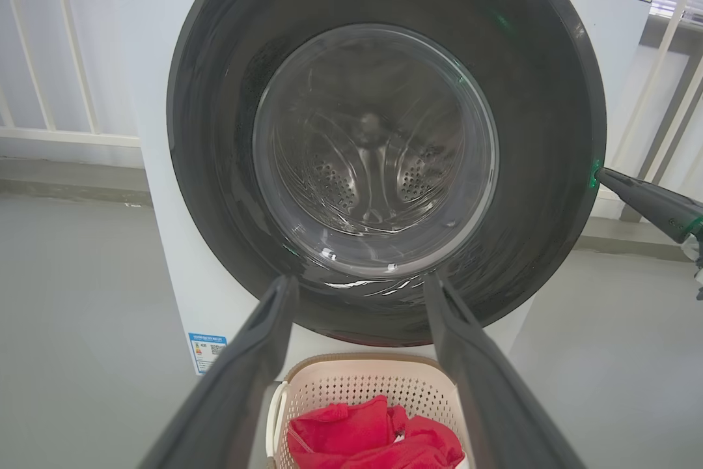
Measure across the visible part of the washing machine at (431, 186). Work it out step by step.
Real size ≈ 55.8 cm
Edges: (150, 186), (595, 186)
Size in pixels = 595 − 150 = 445 px
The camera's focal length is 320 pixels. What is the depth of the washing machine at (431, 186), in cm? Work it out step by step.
Depth = focal length × real size / size in pixels = 320 × 55.8 / 445 = 40.1 cm
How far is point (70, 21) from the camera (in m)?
1.06
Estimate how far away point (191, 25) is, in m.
0.32
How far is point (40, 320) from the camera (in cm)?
73.7
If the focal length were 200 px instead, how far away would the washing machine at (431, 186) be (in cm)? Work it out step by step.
Depth = focal length × real size / size in pixels = 200 × 55.8 / 445 = 25.1 cm
